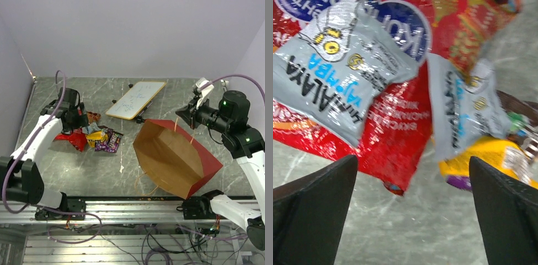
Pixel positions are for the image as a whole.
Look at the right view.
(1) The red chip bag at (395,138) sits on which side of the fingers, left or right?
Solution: left
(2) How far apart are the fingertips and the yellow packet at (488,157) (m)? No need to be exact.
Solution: 0.09
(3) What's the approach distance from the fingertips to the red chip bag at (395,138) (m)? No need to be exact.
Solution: 0.04
